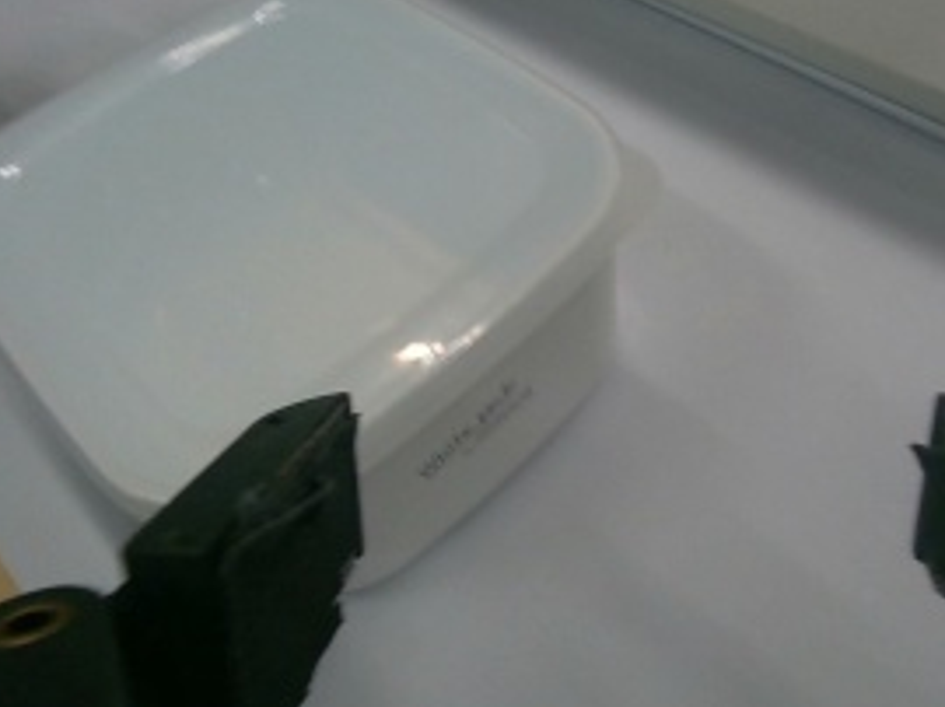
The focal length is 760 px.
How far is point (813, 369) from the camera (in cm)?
19.3
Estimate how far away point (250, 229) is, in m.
0.147
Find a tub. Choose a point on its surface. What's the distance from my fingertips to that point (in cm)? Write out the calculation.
Where the fingertips would meet: at (632, 439), depth ≈ 11.2 cm
Tub: at (288, 239), depth ≈ 14.5 cm
Forward = object depth − fingertip depth = 14.5 − 11.2 = 3.3 cm
Right of the fingertips ≈ -6.3 cm
Down from the fingertips ≈ -3.6 cm
Straight-line distance = √(forward² + right² + down²) = √(3.3² + (-6.3)² + (-3.6)²) = 8.0 cm
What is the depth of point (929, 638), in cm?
15.8
